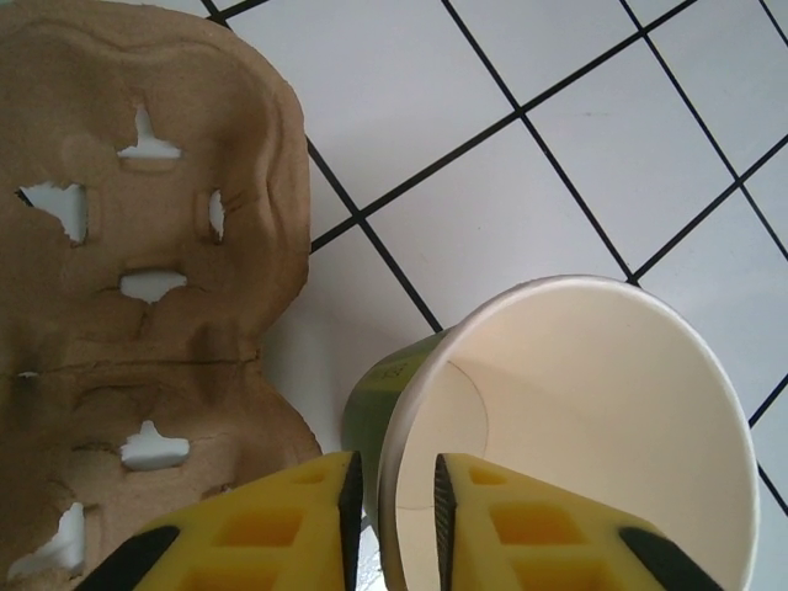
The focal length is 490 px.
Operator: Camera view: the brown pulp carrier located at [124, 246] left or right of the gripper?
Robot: left
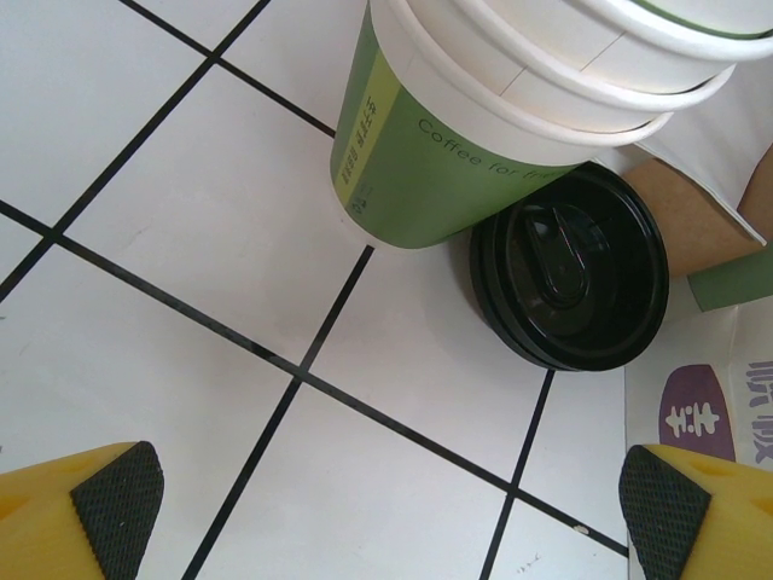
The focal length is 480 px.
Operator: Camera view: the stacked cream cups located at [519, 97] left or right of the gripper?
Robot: right
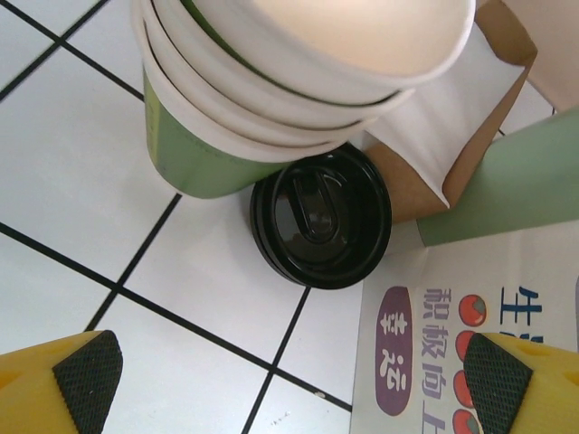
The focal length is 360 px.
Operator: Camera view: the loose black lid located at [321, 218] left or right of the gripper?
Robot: right
